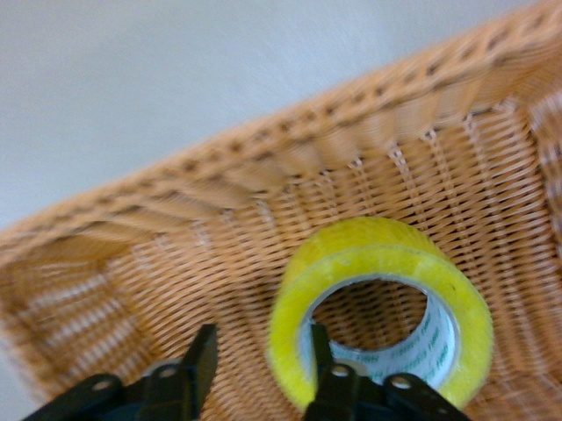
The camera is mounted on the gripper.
[INFO] est. distance pixel (158,59) to pixel (375,197) (cm): 15.5
[INFO] pixel (402,174)–pixel (399,226) distance (cm): 3.1
[INFO] pixel (402,174) z distance from camera (cm): 19.7
[INFO] straight-line distance pixel (47,189) to pixel (515,91) (cm): 29.1
[INFO] pixel (399,226) distance to camera (cm): 18.9
[INFO] depth reading for pixel (47,189) (cm): 23.3
[INFO] camera range to pixel (158,59) (cm): 20.5
